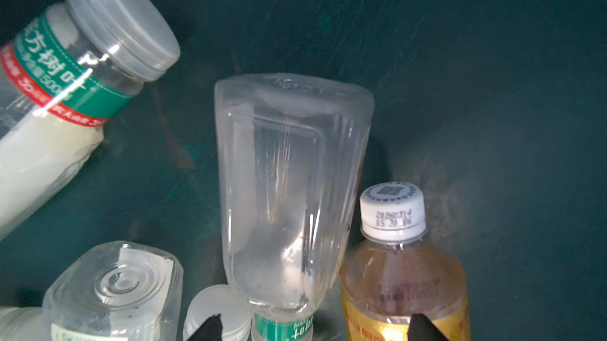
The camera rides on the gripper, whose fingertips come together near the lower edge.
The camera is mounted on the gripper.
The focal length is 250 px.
Measured along the approach axis, the fingertips are short of the yellow-labelled bottle at (402, 290) by 2.0 cm.
The lateral correction needed for the yellow-labelled bottle at (402, 290) is to the right.
